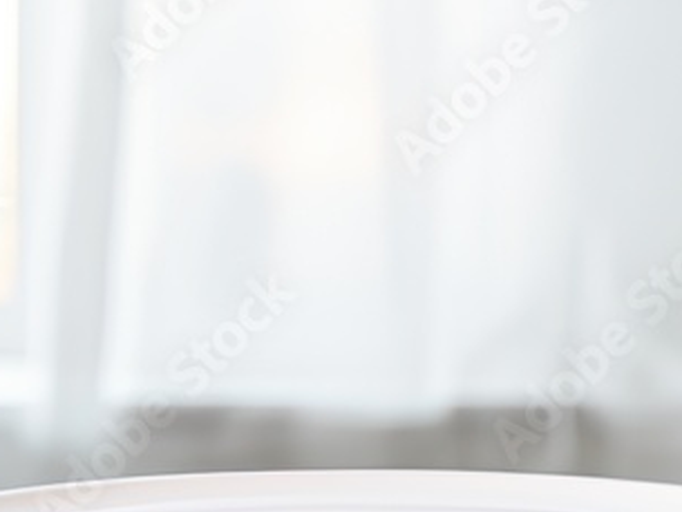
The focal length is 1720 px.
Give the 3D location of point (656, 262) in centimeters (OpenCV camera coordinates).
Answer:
(28, 1, 150)

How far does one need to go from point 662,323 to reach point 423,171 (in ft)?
0.81

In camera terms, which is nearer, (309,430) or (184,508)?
(184,508)

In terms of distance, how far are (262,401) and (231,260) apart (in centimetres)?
12

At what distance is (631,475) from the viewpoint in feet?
4.92

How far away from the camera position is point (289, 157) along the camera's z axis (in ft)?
4.92

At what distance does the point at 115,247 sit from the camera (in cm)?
150

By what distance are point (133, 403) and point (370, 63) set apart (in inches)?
14.2

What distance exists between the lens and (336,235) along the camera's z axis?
1.50 m

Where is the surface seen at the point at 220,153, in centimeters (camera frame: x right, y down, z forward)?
(-10, -9, 149)

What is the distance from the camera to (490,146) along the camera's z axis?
4.91ft

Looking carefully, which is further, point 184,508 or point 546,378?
point 546,378

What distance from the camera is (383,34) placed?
150 centimetres

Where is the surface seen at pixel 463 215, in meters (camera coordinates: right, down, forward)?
(0.11, -0.04, 1.50)

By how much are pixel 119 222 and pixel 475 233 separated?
309mm

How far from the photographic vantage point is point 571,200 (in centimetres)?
149

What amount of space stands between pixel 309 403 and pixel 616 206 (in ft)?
1.04

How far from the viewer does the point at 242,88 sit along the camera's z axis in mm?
1495

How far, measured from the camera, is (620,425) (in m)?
1.50

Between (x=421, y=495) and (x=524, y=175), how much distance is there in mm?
696
